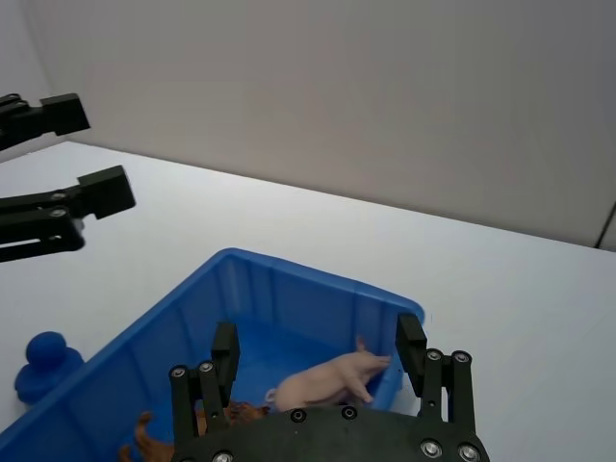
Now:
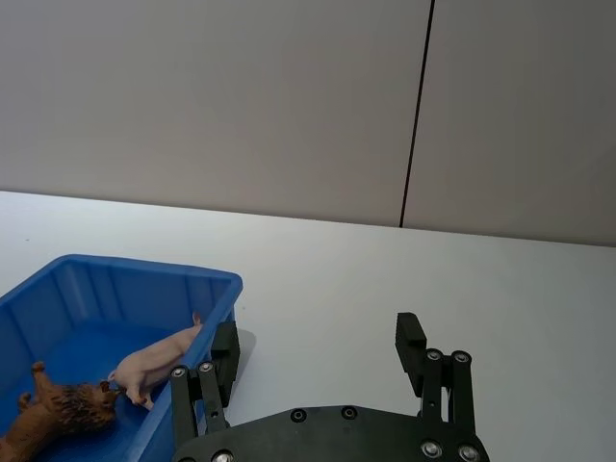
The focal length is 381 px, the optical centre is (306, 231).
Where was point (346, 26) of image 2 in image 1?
out of view
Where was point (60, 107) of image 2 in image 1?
[221, 80]
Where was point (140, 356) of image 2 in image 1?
[301, 381]
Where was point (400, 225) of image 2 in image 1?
[597, 245]
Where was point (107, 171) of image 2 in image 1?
[257, 148]
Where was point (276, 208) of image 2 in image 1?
[435, 205]
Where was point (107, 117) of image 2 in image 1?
[265, 93]
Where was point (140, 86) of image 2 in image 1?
[303, 59]
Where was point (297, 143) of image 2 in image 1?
[478, 134]
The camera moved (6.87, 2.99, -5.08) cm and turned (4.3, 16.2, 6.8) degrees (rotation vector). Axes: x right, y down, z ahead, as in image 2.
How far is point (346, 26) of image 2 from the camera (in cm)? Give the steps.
Same point in image 1: out of view, so can't triangulate
Depth ≈ 45.7 cm
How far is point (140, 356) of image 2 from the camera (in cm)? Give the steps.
Same point in image 1: (301, 381)
Lens distortion: small
With the camera's turn undone = (301, 381) rotated by (-4.3, -16.2, -6.8) degrees = (209, 428)
Disparity in y = 428 - 356 = 72 px
Pixels from centre = 428 - 231 = 197 px
Depth = (focal length × move down - pixels from centre × move ahead) / disparity = (381 × 2.99 - 197 × (-5.08)) / 72 = (1139.19 - (-1000.76)) / 72 = 2139.95 / 72 = 29.7 cm
